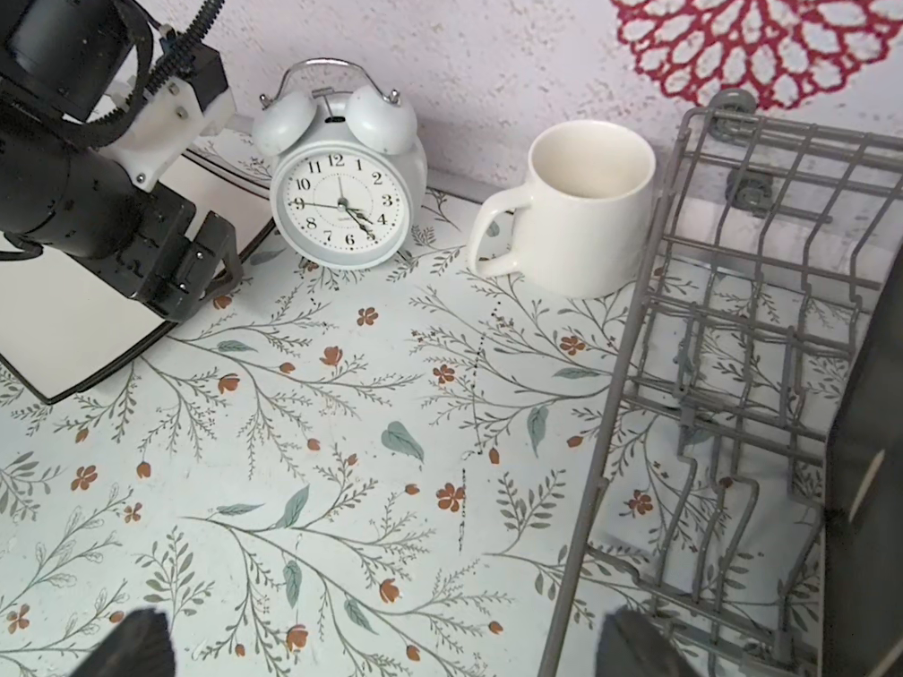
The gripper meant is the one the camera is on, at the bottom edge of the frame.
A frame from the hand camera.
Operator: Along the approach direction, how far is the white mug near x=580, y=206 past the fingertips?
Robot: 29.9 centimeters.
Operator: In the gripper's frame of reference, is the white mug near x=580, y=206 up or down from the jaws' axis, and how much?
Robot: Down: 2.7 centimeters.
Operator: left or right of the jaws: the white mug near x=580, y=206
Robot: Right.
